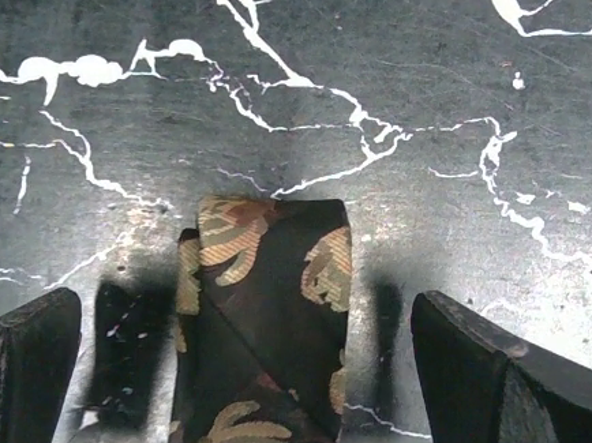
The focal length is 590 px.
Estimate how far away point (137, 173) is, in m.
0.165
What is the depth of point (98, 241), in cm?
16.5
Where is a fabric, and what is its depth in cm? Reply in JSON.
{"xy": [266, 256], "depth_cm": 12.9}
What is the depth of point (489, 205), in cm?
16.3
